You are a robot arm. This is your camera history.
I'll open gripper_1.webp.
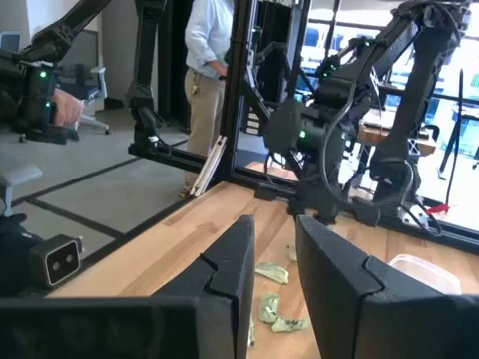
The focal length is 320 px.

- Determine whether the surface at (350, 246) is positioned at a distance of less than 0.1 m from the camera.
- yes
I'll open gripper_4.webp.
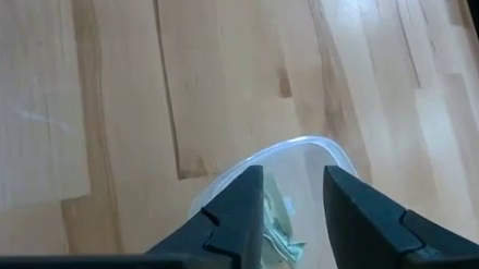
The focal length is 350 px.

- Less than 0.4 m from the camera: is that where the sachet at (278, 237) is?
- yes
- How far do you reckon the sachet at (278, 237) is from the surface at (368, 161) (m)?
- 0.097 m
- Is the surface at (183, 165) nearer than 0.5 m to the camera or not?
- yes
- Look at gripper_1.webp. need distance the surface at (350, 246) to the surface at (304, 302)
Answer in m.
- 0.373 m
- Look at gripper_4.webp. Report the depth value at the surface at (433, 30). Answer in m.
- 0.337 m
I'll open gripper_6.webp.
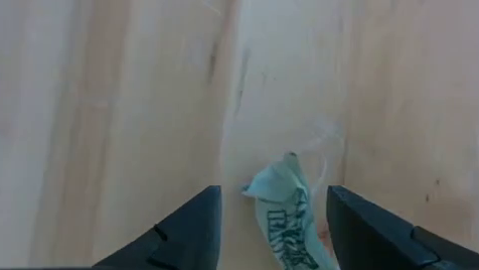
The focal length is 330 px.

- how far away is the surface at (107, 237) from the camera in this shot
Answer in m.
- 0.125 m
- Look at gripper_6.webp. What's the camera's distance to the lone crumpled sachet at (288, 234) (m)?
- 0.108 m
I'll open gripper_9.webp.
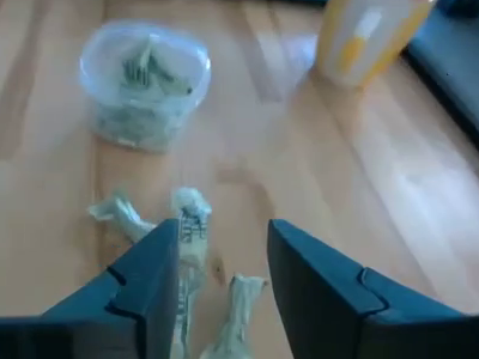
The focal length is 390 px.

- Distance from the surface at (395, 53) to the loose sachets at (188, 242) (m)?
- 0.283 m
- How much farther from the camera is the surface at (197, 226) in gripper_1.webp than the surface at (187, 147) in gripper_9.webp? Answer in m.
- 0.268 m
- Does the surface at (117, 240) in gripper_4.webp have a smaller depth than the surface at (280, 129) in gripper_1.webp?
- yes
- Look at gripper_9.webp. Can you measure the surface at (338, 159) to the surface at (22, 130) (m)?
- 0.250 m
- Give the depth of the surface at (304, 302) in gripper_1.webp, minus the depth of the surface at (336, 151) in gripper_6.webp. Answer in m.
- 0.306 m
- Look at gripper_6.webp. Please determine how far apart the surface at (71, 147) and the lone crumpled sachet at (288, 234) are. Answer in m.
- 0.091 m
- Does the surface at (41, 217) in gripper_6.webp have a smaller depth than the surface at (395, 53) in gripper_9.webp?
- yes
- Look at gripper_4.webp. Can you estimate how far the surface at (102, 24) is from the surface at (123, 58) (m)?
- 0.022 m
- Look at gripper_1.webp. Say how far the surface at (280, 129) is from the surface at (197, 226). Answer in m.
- 0.237 m
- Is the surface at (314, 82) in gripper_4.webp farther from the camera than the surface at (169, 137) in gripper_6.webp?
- yes
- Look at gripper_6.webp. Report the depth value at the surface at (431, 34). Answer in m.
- 0.117 m
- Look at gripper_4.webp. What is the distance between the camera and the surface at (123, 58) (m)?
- 0.199 m
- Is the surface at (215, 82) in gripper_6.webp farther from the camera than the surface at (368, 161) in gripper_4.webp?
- no
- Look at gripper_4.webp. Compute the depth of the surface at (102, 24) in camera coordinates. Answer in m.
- 0.198 m
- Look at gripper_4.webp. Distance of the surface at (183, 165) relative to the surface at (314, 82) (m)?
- 0.116 m
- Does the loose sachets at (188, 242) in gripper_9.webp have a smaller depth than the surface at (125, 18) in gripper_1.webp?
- yes
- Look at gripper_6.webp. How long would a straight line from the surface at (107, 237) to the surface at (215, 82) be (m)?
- 0.072 m
